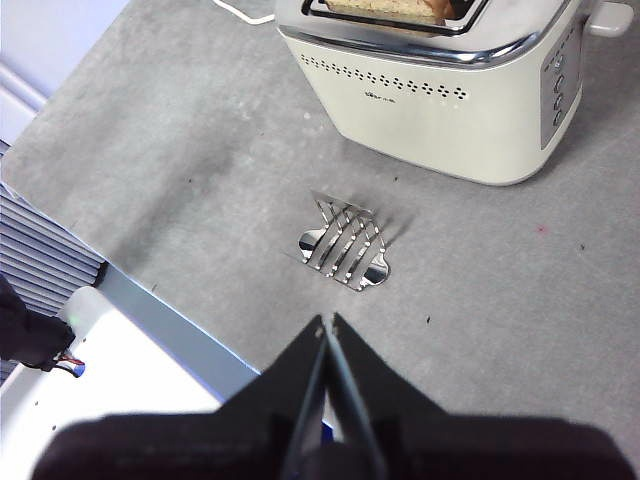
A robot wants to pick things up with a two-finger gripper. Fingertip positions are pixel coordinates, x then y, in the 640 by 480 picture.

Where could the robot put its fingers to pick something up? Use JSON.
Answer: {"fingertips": [[329, 227], [348, 197]]}

